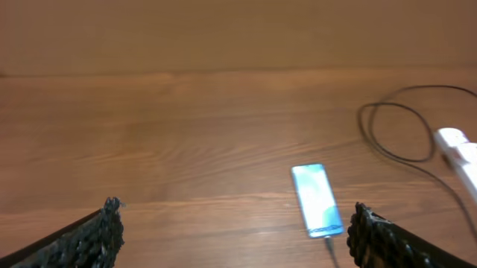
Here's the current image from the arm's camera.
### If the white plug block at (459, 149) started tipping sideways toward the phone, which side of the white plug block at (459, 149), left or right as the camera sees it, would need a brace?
left

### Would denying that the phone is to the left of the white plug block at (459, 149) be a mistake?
yes

